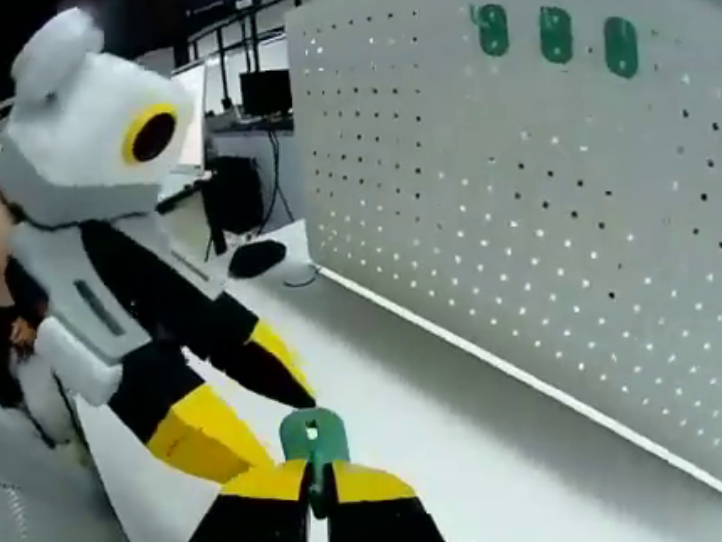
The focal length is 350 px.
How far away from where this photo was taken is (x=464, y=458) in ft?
0.850

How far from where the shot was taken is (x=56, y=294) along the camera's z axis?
7.9 centimetres

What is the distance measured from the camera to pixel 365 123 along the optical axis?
13.95 inches

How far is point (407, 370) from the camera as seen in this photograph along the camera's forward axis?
353 millimetres

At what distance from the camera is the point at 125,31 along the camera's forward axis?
477 mm

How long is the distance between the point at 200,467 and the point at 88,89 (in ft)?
0.440

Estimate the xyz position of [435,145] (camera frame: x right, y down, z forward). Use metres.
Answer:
(0.071, -0.116, 0.309)

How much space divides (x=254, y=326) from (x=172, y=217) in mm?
3389

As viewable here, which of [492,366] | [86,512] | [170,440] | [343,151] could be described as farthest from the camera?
[343,151]

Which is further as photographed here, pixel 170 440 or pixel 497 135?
pixel 497 135

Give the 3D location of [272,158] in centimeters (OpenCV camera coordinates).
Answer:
(-60.2, -80.3, 236.6)

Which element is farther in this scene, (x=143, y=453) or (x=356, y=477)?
(x=143, y=453)

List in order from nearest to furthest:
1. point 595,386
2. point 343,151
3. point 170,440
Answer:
point 170,440 → point 595,386 → point 343,151

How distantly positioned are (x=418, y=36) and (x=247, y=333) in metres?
0.285

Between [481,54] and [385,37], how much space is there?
0.330 ft

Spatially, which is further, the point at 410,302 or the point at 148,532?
the point at 410,302

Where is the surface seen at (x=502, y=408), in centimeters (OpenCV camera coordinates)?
(13.9, 12.7, 30.2)

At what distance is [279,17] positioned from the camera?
3.736 m

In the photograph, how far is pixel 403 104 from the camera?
0.312m

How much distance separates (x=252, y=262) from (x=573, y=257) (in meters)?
0.444

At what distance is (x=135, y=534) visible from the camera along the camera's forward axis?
17.9 cm

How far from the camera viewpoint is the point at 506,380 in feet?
1.094

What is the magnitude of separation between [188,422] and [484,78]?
29.9 centimetres
